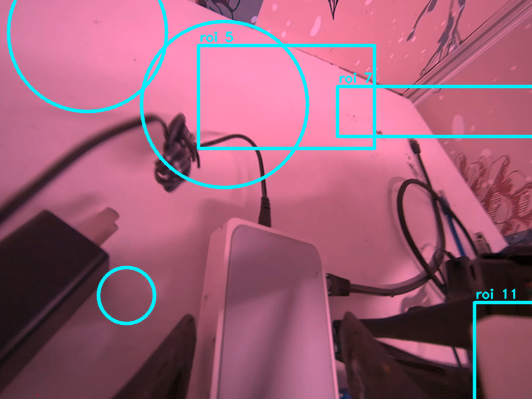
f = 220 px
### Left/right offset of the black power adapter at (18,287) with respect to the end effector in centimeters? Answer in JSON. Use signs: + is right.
{"right_cm": -7.1}

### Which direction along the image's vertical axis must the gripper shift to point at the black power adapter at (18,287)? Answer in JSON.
{"answer": "up"}

